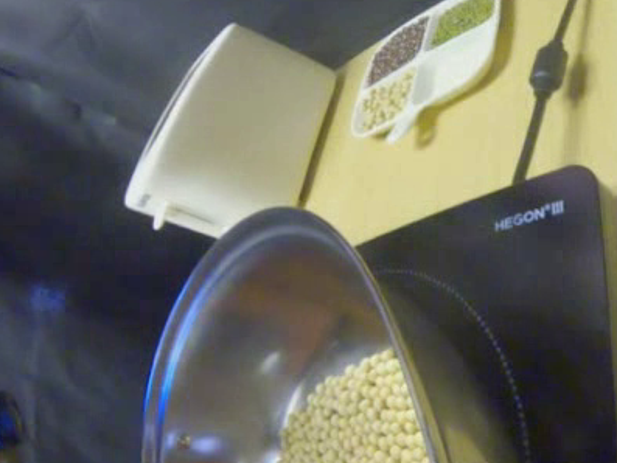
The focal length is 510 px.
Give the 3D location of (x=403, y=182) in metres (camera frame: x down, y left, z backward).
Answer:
(-0.041, -0.070, -0.373)

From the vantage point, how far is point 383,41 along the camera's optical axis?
0.532 meters

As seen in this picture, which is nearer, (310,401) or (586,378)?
(586,378)

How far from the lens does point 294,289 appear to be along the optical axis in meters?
0.242

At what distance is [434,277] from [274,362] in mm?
112

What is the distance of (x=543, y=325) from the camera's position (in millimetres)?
165

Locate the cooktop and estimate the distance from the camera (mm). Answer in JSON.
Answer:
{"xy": [540, 266], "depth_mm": 175}

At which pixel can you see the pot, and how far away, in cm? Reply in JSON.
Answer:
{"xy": [237, 344], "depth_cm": 28.3}

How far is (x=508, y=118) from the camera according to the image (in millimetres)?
306

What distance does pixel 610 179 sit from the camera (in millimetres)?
220

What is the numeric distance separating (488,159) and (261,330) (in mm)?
182

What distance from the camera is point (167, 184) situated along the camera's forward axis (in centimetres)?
44.5

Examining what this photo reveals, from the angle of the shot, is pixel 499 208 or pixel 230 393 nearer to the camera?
pixel 499 208

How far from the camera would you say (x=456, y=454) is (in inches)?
3.84

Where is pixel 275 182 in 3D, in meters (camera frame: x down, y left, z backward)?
(-0.053, 0.035, -0.490)

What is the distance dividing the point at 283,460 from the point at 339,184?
27.4cm

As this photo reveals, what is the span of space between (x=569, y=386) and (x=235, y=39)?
49.6 centimetres

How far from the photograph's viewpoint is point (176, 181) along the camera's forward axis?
0.447 metres

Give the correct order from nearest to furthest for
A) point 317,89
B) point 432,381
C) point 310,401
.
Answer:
point 432,381, point 310,401, point 317,89
